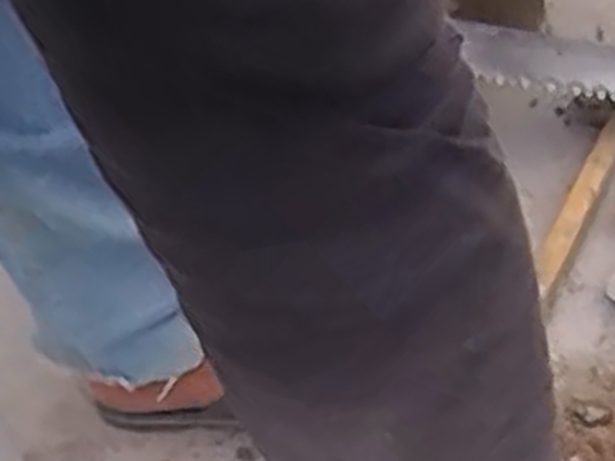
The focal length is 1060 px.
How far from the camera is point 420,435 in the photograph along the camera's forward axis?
0.274 metres

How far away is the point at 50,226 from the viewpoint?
640mm

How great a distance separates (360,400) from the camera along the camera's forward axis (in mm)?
276

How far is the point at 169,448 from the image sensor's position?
731mm

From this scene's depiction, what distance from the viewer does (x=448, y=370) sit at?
0.881ft

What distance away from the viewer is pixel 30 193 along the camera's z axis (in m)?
0.626

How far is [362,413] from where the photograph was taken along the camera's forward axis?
0.277 meters

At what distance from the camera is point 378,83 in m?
0.239

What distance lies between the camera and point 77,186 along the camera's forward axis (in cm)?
62.7
